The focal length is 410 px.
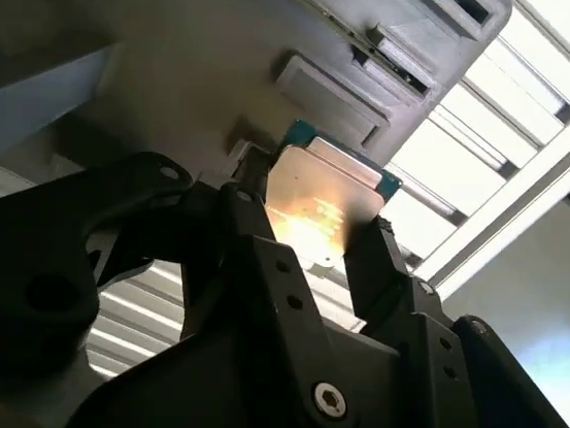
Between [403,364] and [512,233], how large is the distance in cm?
19.9

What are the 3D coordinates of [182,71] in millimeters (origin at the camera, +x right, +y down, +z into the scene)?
(-49, -68, 198)

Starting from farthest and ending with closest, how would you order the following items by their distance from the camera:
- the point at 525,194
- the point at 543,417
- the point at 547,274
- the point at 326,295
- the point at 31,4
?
the point at 547,274, the point at 326,295, the point at 525,194, the point at 31,4, the point at 543,417

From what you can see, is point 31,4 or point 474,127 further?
point 474,127

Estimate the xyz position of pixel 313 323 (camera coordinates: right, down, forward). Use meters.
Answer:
(0.005, 0.020, 0.076)

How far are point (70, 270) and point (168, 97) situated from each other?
153 millimetres

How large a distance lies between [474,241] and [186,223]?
208 mm

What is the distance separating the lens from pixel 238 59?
0.19m

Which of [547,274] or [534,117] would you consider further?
[547,274]

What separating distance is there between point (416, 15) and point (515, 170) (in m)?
0.11

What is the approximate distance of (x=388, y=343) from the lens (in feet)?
0.34

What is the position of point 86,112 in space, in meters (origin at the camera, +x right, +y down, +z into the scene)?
(-0.100, -0.051, 0.209)

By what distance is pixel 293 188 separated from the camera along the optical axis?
5.43 inches

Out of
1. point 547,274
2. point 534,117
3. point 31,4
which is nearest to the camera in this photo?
point 31,4

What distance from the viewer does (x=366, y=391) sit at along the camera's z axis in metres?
0.08

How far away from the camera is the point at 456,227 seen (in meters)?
0.25

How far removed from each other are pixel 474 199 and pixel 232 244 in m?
0.19

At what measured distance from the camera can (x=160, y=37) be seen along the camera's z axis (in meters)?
0.19

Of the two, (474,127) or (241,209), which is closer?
(241,209)

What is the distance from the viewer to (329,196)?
0.456ft

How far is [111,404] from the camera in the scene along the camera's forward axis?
0.06 meters

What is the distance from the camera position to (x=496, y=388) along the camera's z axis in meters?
0.10

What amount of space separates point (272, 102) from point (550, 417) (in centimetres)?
16.8
